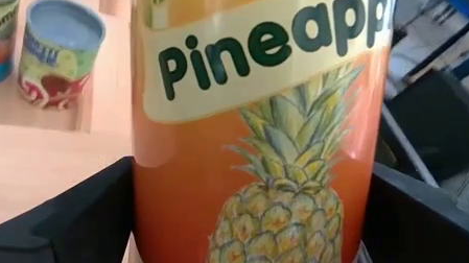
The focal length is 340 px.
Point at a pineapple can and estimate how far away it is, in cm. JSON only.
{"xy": [266, 99], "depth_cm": 6.6}
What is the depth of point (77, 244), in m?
0.064
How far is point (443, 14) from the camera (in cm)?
426.5
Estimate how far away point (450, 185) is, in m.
2.184
